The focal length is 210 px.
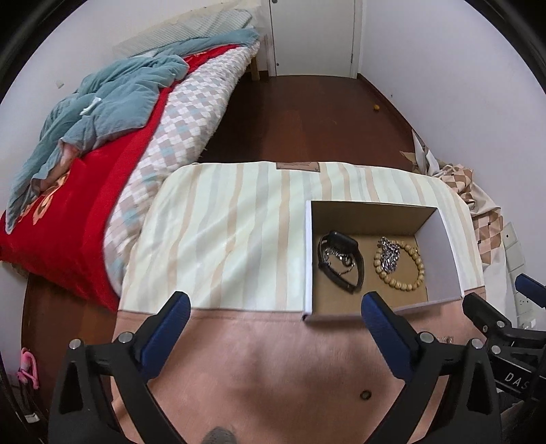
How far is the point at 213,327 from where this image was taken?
21.9 centimetres

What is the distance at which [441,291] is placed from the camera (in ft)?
0.624

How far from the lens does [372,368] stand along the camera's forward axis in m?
0.186

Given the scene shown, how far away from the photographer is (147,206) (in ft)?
1.069

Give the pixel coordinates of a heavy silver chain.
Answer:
(389, 256)

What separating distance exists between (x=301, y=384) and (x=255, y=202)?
25.1cm

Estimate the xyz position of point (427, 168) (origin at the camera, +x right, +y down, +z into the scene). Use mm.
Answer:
(626, -262, 663)

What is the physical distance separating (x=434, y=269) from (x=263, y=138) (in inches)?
43.54

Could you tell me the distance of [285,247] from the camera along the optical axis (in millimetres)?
268

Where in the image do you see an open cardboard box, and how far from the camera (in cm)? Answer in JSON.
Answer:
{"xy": [440, 253], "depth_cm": 20.0}

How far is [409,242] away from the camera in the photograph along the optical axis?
0.851 feet

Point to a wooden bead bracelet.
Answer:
(413, 270)

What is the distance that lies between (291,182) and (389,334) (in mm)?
278

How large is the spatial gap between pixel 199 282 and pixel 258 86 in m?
1.916

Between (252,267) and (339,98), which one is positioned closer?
(252,267)

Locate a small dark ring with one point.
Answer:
(365,395)

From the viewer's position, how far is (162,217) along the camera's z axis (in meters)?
0.305

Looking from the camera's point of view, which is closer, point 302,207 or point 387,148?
point 302,207

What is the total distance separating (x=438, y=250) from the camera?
8.06 inches

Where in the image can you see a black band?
(355, 270)

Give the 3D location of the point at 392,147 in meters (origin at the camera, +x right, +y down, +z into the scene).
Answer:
(0.713, -0.512, 1.049)

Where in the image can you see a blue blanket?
(102,102)

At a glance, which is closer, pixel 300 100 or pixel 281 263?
pixel 281 263
